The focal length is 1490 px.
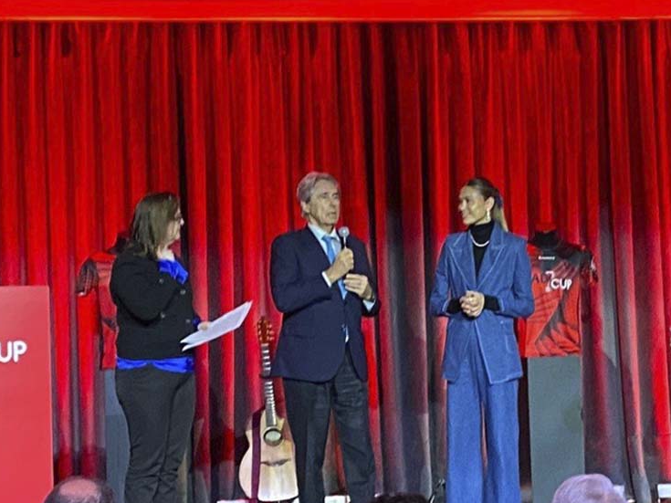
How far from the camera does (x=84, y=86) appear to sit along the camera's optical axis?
8.29 meters

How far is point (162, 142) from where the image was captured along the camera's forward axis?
27.3 feet

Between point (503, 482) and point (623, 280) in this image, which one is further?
point (623, 280)

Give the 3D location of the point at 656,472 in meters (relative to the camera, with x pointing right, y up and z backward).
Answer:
(1.84, -1.26, -8.43)

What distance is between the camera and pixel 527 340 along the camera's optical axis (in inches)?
300

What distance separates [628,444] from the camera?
841cm

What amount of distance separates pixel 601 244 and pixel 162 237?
365cm

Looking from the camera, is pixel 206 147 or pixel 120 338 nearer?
pixel 120 338

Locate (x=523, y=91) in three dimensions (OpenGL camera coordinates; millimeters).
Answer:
(1093, 928, -8632)

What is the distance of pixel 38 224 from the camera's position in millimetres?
8184

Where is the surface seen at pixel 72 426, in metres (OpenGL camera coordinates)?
(-1.43, -0.95, -8.14)

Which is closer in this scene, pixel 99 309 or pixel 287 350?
pixel 287 350

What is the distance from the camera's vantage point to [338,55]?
858 centimetres

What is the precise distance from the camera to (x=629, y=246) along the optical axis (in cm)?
854

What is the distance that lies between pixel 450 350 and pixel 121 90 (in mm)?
2933

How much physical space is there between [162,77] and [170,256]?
2801 millimetres

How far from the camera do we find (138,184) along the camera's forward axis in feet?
27.2

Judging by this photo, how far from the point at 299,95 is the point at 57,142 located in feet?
4.53

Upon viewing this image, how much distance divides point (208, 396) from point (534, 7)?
9.40 ft

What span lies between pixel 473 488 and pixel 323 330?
0.96 metres

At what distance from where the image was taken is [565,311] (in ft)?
25.1
